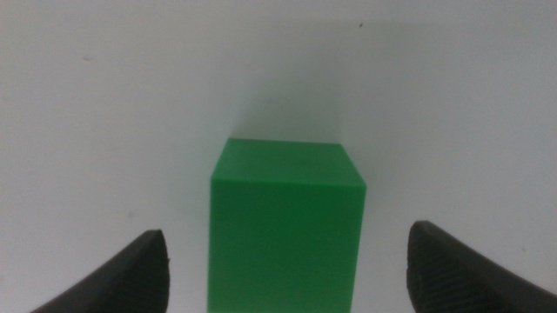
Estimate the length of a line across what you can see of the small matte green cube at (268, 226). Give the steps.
Physical span ≈ 5.2 cm
Endpoints: (209, 225), (359, 229)
Apparent span = √((359 - 209)² + (229 - 225)²) = 150 px
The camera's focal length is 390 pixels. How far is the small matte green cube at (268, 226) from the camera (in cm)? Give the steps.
Distance = focal length · physical span / apparent span = 390 · 5.2 / 150 = 13.5 cm
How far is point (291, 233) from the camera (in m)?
0.130
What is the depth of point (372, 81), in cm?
15.8
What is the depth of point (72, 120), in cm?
16.2
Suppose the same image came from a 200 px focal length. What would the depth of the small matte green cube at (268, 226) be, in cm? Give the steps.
Distance = focal length · physical span / apparent span = 200 · 5.2 / 150 = 6.9 cm
